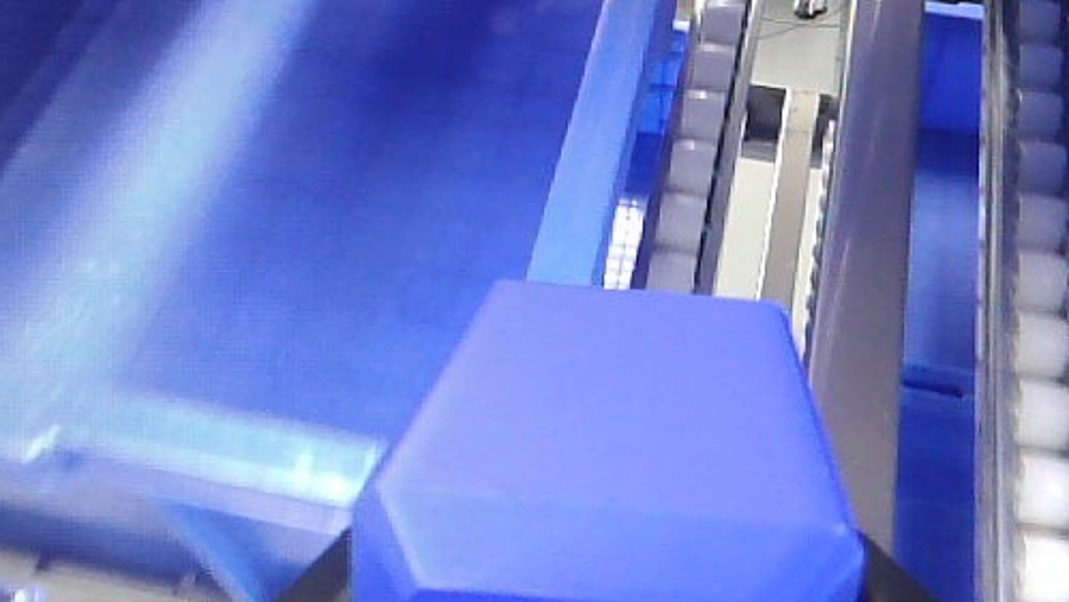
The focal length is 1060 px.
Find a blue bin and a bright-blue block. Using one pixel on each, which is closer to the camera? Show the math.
Blue bin: at (307, 140), depth ≈ 52.5 cm
Bright-blue block: at (609, 504), depth ≈ 8.8 cm
Comparison: 8.8 < 52.5
Closer to the camera: bright-blue block
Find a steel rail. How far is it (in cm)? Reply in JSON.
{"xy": [868, 181], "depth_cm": 47.6}
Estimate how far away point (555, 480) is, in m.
0.090
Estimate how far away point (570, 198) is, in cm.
30.0
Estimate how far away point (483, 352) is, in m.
0.114
